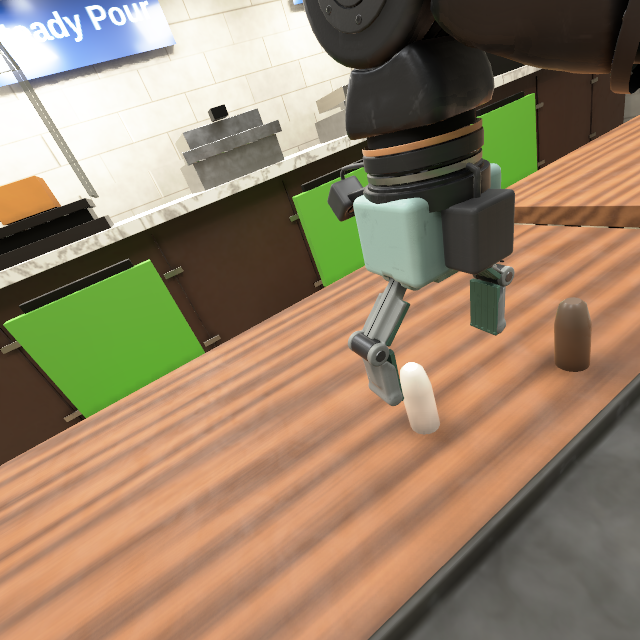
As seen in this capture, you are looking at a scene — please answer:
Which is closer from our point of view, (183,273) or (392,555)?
(392,555)

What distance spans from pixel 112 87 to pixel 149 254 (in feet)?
5.666

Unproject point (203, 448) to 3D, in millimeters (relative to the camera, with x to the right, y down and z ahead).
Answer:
(-176, 194, 515)

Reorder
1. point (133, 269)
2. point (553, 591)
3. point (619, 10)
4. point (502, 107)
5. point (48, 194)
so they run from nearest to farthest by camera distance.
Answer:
point (619, 10) → point (553, 591) → point (133, 269) → point (48, 194) → point (502, 107)

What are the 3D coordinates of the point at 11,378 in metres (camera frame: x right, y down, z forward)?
(-1.512, 0.287, 1.671)

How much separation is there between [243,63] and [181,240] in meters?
2.068

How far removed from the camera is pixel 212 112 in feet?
5.620

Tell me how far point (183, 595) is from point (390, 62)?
0.461 m

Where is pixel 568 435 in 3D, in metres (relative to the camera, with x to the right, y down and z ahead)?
(0.255, 0.119, 0.350)

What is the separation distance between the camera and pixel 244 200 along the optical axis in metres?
1.959

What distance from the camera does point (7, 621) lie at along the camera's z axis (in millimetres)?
376

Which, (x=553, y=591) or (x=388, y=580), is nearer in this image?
(x=553, y=591)

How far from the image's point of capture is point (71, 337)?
117.7 cm

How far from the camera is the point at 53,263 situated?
1.514m

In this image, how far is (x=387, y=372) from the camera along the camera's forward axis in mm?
221

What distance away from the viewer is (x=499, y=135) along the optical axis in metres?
1.862

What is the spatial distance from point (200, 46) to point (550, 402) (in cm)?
352.1

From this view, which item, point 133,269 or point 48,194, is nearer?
point 133,269

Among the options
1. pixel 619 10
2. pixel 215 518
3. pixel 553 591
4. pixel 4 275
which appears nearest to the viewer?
pixel 619 10

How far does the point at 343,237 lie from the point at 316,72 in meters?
2.572

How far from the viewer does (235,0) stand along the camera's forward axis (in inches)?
109.41

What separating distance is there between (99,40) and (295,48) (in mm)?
1575

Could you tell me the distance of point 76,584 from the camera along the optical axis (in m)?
0.388
